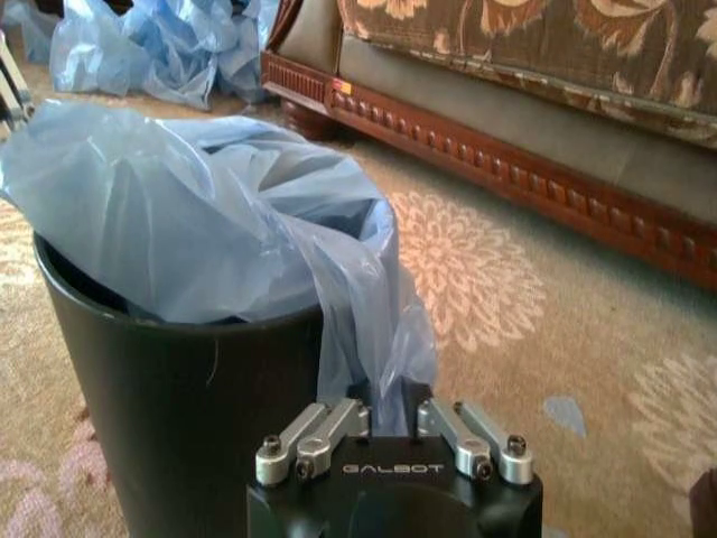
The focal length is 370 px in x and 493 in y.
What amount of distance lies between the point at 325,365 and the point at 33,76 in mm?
1443

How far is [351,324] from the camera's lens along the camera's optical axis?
19.8cm

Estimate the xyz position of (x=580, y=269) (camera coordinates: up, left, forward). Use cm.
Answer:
(1.0, -48.4, 80.2)

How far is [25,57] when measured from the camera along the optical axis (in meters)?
1.21

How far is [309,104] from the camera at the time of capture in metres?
1.02

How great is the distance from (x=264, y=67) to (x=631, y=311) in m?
1.03

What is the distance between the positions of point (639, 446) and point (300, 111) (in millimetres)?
974

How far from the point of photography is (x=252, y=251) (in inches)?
8.40

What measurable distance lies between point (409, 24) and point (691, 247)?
0.61 metres

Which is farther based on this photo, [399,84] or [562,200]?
[399,84]

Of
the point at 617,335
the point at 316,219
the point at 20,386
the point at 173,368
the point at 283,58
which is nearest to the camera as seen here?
the point at 173,368

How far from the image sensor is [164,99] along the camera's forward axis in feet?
3.74

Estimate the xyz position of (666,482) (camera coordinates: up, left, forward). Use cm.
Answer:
(-20.4, -39.8, 47.4)

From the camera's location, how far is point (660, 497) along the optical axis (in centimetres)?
45.8

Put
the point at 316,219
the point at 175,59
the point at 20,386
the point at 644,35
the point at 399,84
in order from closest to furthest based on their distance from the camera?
the point at 316,219 → the point at 20,386 → the point at 644,35 → the point at 399,84 → the point at 175,59

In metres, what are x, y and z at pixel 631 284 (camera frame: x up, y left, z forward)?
(-0.014, -0.585, 0.785)

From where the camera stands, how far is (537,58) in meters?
0.64

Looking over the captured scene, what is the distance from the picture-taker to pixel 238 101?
1236 mm

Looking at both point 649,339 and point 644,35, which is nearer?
point 644,35

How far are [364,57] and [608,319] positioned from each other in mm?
690

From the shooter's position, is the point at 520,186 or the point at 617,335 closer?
the point at 617,335

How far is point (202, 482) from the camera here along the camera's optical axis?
0.728 ft

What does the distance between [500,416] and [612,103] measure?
0.43m
